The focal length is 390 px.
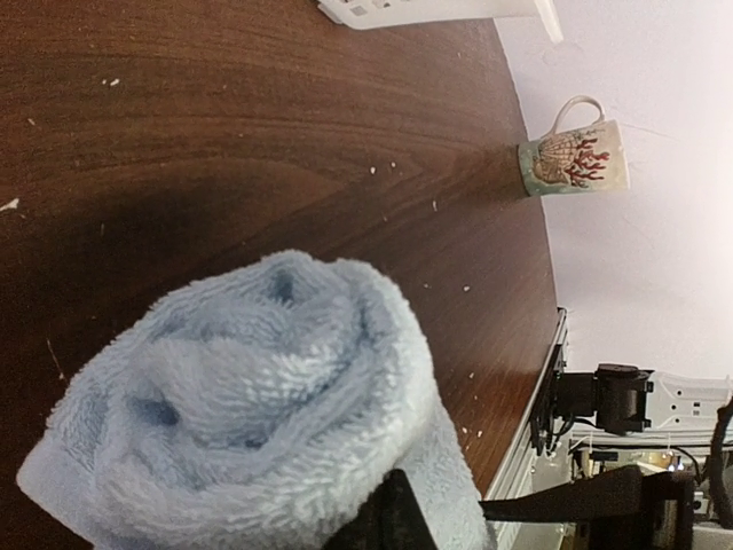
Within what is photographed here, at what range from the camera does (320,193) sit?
0.16 metres

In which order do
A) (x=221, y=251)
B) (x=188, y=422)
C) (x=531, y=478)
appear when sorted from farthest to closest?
(x=531, y=478) → (x=221, y=251) → (x=188, y=422)

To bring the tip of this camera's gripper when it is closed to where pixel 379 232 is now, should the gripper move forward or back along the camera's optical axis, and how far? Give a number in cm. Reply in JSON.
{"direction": "forward", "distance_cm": 10.0}

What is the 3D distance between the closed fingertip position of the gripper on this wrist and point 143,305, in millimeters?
82

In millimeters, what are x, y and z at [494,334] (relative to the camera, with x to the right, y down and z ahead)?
(102, 41, 321)

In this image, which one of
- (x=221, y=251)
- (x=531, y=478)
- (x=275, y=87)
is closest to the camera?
(x=221, y=251)

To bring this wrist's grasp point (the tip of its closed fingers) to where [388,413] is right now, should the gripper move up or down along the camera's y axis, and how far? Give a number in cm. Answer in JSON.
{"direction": "up", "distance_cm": 3.1}

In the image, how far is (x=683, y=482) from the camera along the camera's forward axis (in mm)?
107

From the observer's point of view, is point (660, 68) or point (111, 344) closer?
point (111, 344)

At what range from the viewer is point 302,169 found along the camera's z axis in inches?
5.95

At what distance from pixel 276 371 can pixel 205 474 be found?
25 mm

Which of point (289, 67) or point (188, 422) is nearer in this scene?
point (188, 422)

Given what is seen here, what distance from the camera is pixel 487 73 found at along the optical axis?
39.5cm

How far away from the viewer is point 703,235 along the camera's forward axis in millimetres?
471

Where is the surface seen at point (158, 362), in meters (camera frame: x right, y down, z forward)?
(-0.045, 0.016, 0.069)

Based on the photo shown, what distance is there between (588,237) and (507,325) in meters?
0.35

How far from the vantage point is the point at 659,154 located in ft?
1.57

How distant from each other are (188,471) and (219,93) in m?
0.12

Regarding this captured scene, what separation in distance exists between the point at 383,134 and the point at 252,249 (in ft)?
0.37

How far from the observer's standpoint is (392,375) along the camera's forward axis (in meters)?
0.07

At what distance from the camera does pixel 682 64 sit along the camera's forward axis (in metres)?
0.41

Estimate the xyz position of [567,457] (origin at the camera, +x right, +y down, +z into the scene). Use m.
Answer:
(0.388, 0.347, 0.665)

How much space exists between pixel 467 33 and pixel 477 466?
43.5 centimetres

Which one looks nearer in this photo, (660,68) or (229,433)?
(229,433)

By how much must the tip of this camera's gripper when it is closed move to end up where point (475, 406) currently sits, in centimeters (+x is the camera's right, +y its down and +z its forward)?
(7.6, 3.9, 18.8)

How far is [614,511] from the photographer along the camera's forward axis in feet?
0.36

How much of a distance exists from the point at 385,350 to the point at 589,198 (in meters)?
0.63
